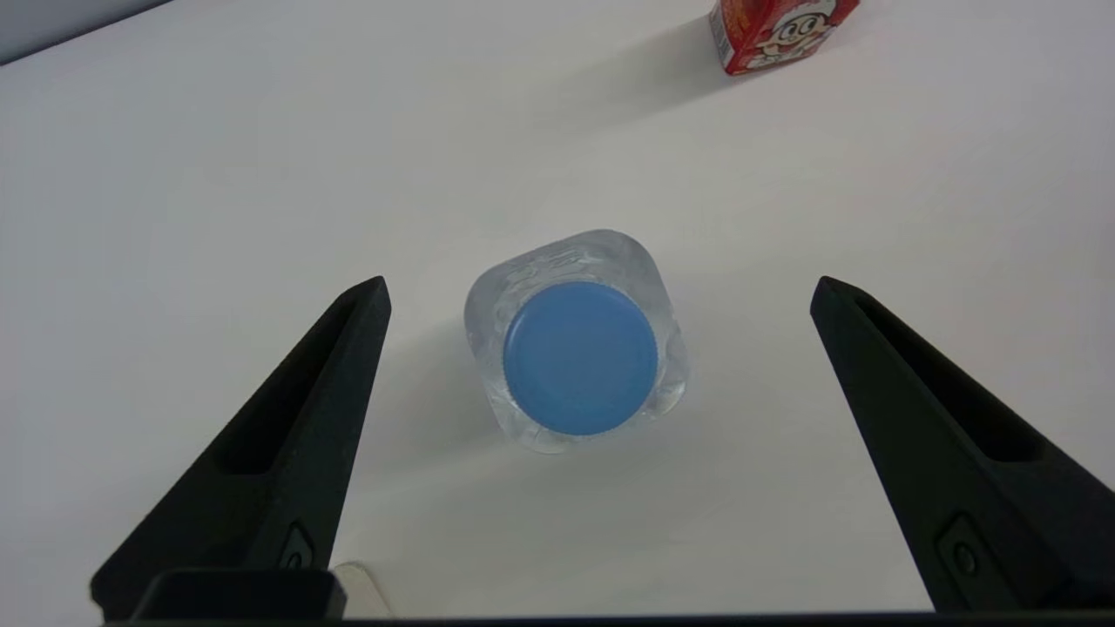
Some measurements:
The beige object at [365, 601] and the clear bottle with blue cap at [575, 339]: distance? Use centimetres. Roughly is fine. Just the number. 25
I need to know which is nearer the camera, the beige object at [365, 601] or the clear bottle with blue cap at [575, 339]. clear bottle with blue cap
